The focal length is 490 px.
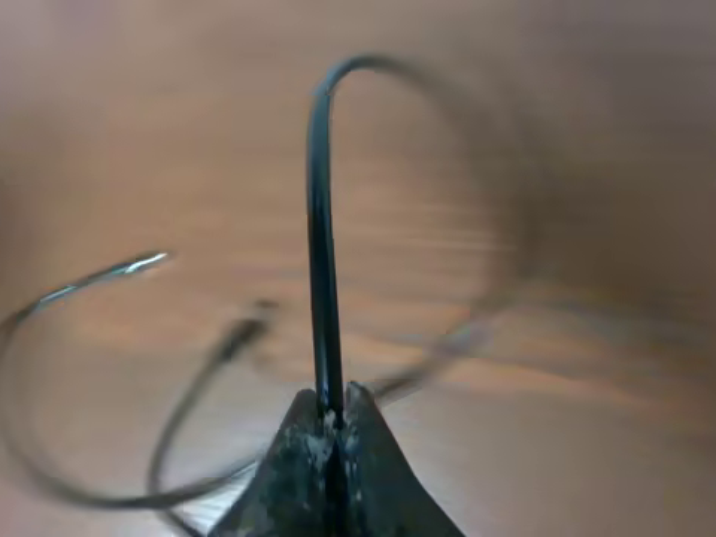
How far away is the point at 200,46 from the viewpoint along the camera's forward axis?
0.323 m

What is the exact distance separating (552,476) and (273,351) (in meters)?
0.157

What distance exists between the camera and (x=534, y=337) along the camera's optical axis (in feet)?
0.848

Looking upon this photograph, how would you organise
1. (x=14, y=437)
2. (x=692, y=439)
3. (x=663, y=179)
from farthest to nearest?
(x=14, y=437)
(x=663, y=179)
(x=692, y=439)

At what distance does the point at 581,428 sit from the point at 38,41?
0.444 meters

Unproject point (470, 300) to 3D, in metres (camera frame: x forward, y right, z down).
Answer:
(0.267, 0.060, 0.017)

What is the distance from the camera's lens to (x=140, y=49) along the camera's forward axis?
0.330 metres

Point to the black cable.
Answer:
(325, 224)

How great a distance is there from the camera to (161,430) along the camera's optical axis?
27.5 centimetres

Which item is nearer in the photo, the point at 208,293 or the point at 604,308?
the point at 604,308

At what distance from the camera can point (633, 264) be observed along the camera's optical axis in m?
0.259

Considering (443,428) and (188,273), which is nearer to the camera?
(443,428)

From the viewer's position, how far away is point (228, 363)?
0.911 ft

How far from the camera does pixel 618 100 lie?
0.909 feet

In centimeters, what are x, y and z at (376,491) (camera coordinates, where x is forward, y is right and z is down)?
(6.3, 0.2, 2.9)

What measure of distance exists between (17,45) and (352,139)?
278 mm

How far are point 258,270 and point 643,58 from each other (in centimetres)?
24.8

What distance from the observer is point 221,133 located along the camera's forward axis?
0.308m
